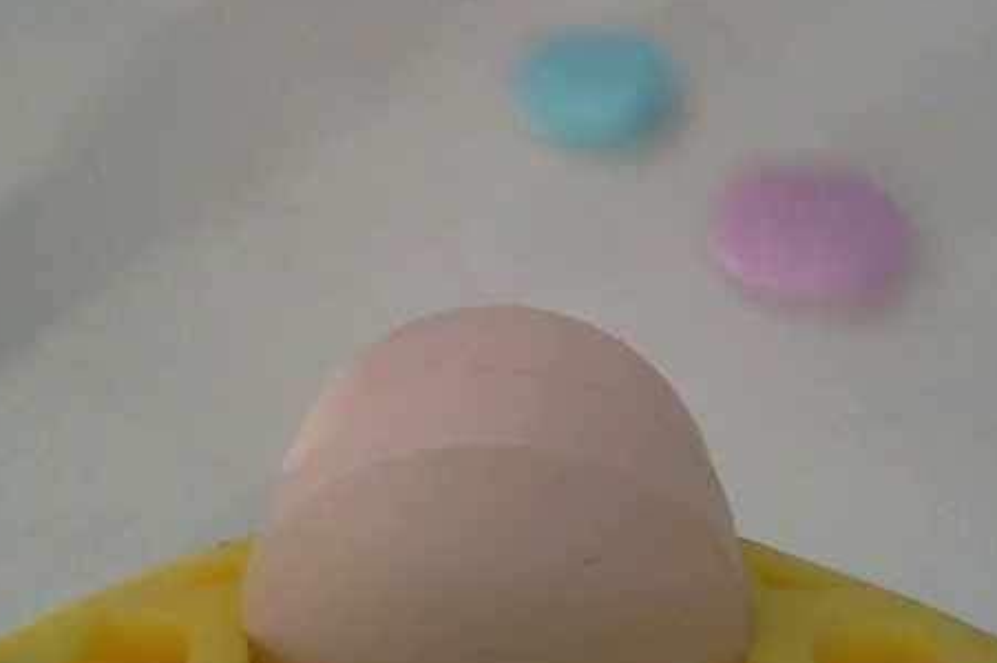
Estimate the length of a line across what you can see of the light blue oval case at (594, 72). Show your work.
True size ≈ 4.7 cm
Edge pixels: (594, 27), (594, 151)
Size in the image = 151 - 27 = 124 px
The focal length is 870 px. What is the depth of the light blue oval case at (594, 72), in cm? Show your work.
Distance from the camera = focal length * true size / size in the image = 870 * 4.7 / 124 = 33.0 cm
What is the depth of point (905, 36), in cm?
31.4
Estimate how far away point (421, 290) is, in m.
0.334
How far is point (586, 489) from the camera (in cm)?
6.2
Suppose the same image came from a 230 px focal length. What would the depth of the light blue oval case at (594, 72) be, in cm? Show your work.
Distance from the camera = focal length * true size / size in the image = 230 * 4.7 / 124 = 8.7 cm
